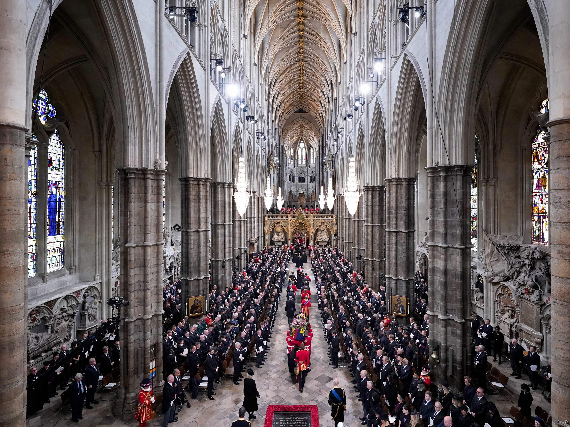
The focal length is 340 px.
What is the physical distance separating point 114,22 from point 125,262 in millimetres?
6655

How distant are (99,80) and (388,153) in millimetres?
14027

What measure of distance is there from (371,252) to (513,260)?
8755mm

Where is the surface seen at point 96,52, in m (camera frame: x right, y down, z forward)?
(-6.24, -5.35, 11.49)

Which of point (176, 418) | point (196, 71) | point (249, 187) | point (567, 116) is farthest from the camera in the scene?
point (249, 187)

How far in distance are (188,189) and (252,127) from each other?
17.9 m

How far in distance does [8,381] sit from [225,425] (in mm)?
5374

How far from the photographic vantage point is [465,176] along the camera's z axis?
10226 millimetres

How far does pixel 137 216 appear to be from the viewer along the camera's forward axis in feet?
32.9

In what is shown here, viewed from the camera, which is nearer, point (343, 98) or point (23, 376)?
point (23, 376)

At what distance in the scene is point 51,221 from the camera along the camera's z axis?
15444mm

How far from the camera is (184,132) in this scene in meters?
15.0

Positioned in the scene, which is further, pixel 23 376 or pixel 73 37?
pixel 73 37

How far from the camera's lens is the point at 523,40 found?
12306 mm

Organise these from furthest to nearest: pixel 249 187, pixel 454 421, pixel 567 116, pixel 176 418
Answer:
pixel 249 187 → pixel 176 418 → pixel 454 421 → pixel 567 116

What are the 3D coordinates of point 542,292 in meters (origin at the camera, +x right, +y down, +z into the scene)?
(9.39, 2.90, 11.81)

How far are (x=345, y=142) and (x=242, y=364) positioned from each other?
2566 centimetres

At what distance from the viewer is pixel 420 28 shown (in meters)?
12.0

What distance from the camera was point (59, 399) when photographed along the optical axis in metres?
10.5

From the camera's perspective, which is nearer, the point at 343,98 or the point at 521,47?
the point at 521,47

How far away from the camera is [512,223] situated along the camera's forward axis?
15.2 m

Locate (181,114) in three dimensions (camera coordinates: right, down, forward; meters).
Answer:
(-4.44, -4.31, 14.78)

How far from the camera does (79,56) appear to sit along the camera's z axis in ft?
44.7
